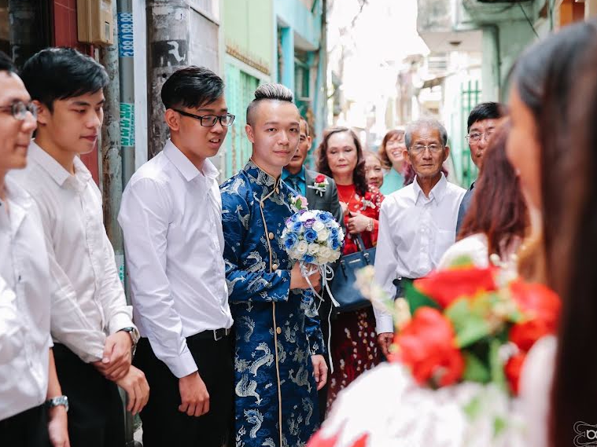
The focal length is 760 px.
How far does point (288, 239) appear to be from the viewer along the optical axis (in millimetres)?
4074

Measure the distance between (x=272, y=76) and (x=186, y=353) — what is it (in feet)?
31.5

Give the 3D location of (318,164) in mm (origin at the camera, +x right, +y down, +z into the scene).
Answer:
(162, -488, 6313)

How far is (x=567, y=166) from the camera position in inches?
47.0

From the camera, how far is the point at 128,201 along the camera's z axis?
368cm

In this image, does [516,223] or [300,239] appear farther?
[300,239]

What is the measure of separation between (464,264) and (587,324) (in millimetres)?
494

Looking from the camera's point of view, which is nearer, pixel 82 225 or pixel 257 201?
pixel 82 225

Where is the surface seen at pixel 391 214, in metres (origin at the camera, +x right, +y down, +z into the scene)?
(0.63, -0.06, 5.21)

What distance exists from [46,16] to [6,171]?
6.99 feet

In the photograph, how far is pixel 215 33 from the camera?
9.08 m

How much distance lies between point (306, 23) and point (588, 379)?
50.4 ft

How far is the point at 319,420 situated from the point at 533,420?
346 cm

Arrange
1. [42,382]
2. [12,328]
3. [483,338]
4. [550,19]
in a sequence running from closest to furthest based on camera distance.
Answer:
[483,338], [12,328], [42,382], [550,19]

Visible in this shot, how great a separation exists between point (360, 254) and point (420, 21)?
38.8 ft

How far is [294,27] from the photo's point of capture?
47.7 ft

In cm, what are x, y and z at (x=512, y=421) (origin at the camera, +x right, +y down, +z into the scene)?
(37, 34, 132)

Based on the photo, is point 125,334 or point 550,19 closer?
point 125,334

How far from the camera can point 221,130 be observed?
12.9 ft

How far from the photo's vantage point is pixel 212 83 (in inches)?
156

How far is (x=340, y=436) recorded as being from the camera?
1.54m

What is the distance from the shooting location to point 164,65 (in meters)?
4.90

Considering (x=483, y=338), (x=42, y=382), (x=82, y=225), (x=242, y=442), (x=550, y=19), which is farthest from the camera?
(x=550, y=19)
